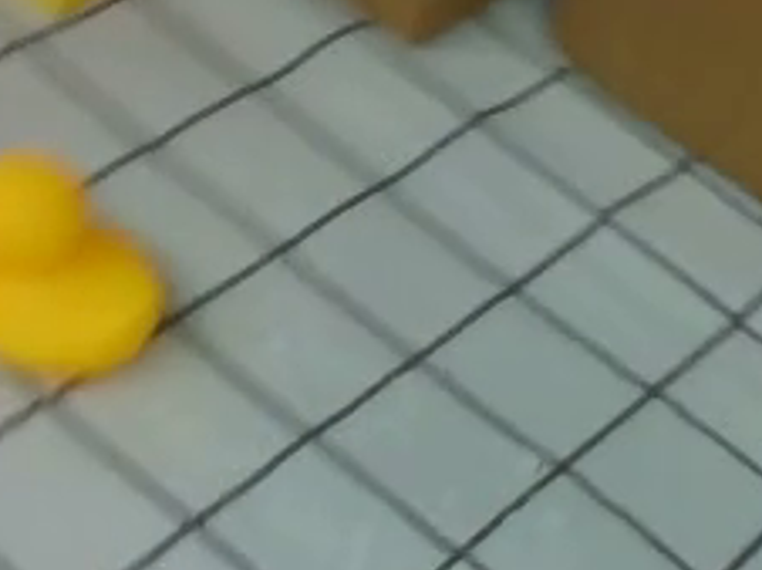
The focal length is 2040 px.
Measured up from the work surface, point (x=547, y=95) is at 0 millimetres.
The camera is 372 millimetres above the work surface.
